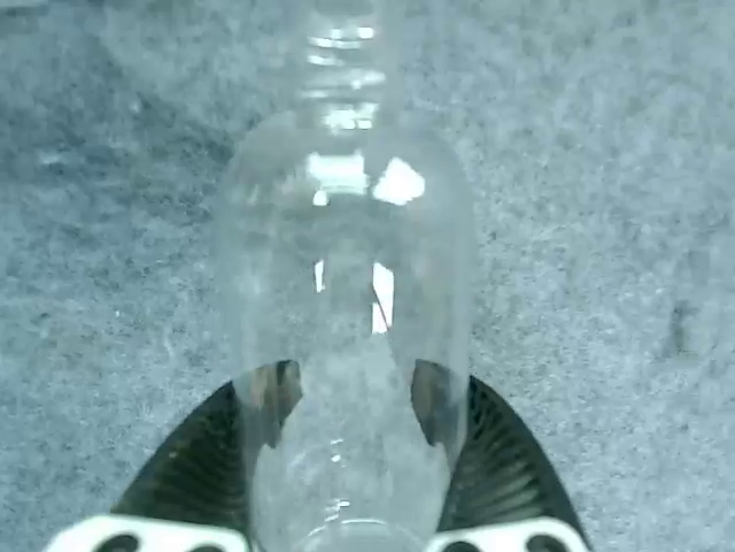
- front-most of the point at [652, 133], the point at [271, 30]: point at [271, 30]
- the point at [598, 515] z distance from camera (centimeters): 22.7
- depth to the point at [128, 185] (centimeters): 17.8
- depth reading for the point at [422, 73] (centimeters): 18.6
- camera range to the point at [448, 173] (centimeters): 18.1
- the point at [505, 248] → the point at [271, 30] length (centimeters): 11.5
